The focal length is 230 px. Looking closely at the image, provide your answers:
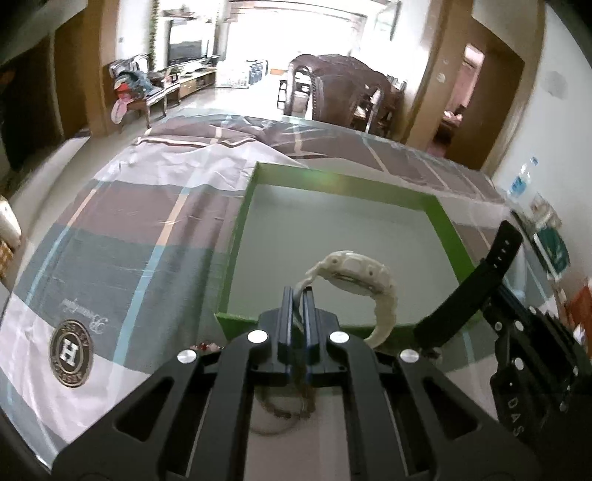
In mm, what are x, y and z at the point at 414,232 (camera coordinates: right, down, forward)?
(169, -4, 296)

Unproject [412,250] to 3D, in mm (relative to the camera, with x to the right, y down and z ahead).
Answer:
(158, 21, 282)

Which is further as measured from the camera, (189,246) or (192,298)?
(189,246)

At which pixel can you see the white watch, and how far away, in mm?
[355, 273], 117 mm

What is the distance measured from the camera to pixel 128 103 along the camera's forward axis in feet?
5.961

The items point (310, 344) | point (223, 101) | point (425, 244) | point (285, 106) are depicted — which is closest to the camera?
point (310, 344)

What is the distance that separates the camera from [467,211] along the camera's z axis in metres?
0.429

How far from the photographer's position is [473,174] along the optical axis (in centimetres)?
64.9

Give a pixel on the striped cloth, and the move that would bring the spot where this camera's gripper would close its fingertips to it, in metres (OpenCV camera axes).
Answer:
(122, 221), offset (-0.254, -0.054, 0.132)

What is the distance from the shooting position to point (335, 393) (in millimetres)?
173

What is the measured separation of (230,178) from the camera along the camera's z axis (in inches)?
14.20

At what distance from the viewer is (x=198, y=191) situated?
326 millimetres

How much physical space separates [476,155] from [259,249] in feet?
10.425

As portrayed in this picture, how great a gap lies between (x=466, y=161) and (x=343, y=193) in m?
3.115

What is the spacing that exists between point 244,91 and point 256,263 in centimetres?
440.6

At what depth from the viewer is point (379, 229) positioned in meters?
0.292

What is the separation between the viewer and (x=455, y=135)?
8.180 ft

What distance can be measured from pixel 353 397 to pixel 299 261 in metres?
0.194

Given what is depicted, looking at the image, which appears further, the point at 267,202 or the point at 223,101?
the point at 223,101
